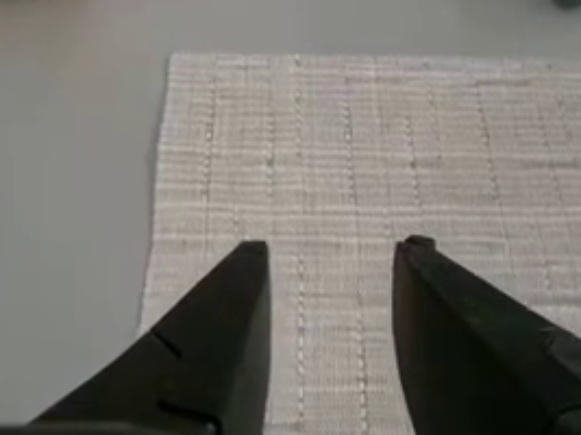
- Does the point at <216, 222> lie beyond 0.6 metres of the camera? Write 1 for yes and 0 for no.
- 0
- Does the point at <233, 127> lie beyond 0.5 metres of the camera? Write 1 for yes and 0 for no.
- 0
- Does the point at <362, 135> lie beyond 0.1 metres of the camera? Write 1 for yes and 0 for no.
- 1
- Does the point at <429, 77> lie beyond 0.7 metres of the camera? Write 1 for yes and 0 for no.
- 0
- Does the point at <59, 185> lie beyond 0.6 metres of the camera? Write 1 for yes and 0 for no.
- 0
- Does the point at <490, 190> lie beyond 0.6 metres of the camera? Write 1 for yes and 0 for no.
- 0
